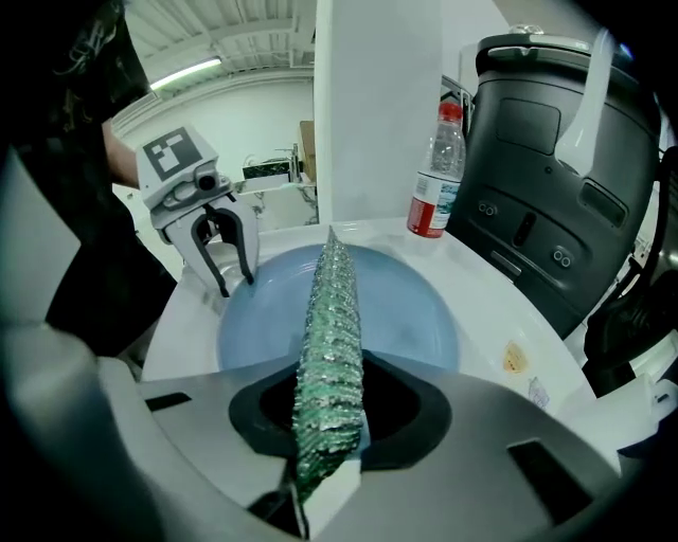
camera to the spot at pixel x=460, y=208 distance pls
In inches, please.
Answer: I'd say 16.5 inches.
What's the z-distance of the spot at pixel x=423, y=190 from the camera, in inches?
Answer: Somewhere near 7.8 inches.
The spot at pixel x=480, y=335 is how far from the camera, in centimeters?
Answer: That's 15.0 centimeters.
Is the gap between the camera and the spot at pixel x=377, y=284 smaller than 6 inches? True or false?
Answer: false
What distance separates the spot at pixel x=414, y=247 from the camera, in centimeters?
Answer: Depth: 25.6 centimeters.
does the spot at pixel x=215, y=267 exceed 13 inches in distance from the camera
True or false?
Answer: false
